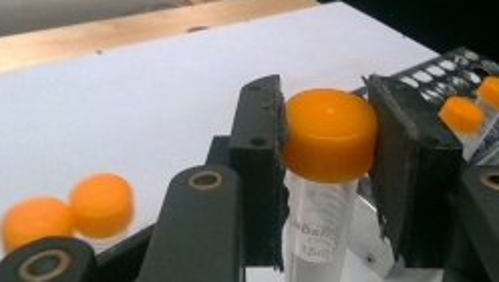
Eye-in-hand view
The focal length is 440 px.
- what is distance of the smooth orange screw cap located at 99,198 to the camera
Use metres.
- Estimated at 0.15 m.
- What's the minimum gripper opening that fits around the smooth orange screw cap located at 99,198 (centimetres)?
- 2 cm wide.
